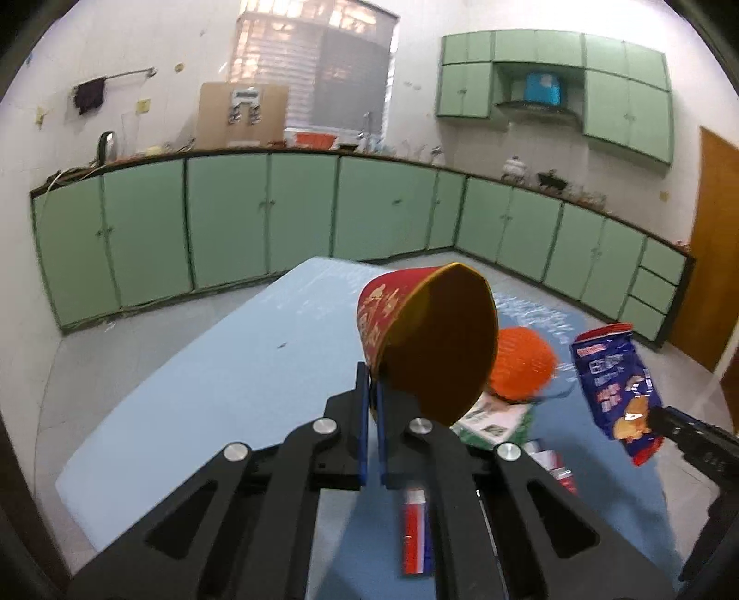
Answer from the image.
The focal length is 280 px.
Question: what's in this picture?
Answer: a gripper is holding a red paper cup above a light blue table with a few packets on it, in a kitchen with green cabinets.

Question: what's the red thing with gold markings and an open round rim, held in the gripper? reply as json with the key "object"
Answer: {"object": "paper cup"}

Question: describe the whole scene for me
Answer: this is a kitchen with white walls, a tiled floor, and pale green cabinets along the counter and up on the wall. in the foreground a black gripper holds a red cup over a light blue table, where there's a fuzzy orange object and some colorful packets. off to the right, another black gripper is holding a blue and red snack packet.

Question: which one is more distant the blue-clothed table located at (208,369) or pixel (311,253)
Answer: Pixel (311,253)

Question: How far would I have to move to get from the blue-clothed table located at (208,369) to the red-blue packet located at (415,530) in a straight line, in inches? Roughly is fine.
Answer: About 10 inches

Question: Figure out the depth difference between pixel (170,315) and the closer red-blue packet located at (415,530)
I need it in inches. Roughly is fine.
Answer: About 41 inches

